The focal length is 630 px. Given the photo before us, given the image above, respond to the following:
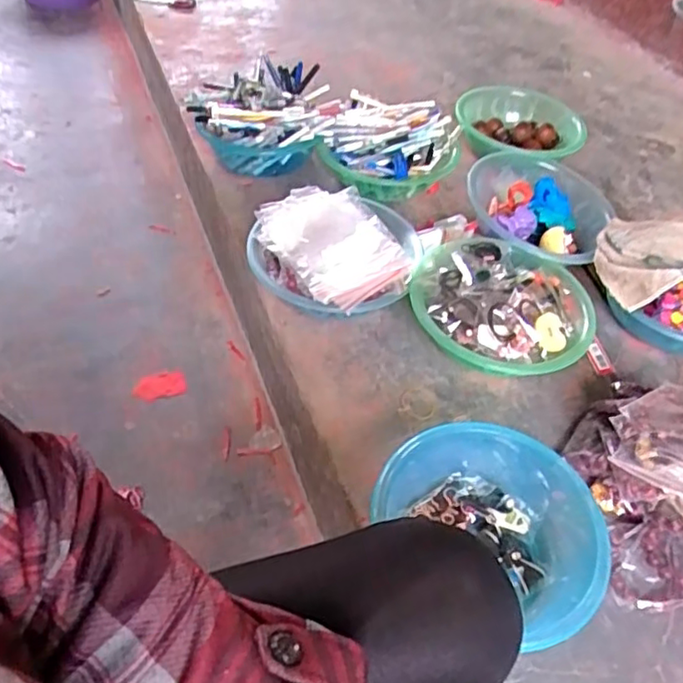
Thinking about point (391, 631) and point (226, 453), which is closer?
point (391, 631)

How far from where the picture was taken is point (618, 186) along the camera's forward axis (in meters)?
1.13

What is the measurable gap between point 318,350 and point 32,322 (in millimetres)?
573

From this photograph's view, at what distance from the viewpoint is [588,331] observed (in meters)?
0.78

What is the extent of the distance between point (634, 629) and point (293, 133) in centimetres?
79.7

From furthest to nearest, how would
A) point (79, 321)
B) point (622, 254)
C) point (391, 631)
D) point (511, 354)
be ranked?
point (79, 321) → point (622, 254) → point (511, 354) → point (391, 631)

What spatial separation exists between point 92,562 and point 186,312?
0.85 meters

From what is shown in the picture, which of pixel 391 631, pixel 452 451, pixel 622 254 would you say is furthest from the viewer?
pixel 622 254

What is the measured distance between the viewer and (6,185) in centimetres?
130.4

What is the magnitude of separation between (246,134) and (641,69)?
3.412 feet

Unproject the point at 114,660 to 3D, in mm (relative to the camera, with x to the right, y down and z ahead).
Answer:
(-103, 145, 284)

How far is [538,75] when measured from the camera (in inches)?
56.68

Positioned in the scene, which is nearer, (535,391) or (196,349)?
(535,391)

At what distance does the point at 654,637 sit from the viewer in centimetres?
61.4

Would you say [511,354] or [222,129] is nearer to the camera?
[511,354]

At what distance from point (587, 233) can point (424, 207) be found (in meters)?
0.27

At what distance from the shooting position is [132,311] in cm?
112.4

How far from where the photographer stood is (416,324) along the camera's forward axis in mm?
853

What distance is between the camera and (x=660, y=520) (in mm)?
663

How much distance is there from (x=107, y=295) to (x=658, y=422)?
35.82 inches

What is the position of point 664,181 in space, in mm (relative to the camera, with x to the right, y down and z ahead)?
(601, -297, 1165)

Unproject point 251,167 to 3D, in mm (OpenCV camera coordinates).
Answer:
(-148, -285, 1026)

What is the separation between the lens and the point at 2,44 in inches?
70.18
